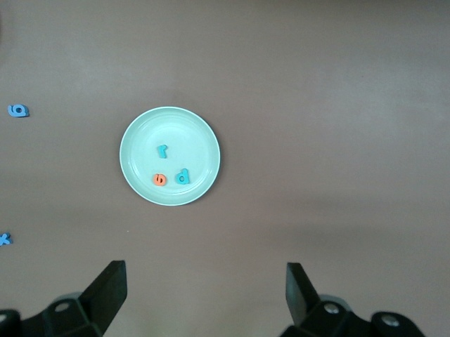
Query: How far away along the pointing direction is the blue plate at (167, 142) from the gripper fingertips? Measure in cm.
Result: 40.2 centimeters
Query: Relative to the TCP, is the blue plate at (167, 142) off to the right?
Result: no
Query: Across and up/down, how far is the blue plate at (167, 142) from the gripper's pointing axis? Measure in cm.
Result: left 10.6 centimeters; up 7.0 centimeters
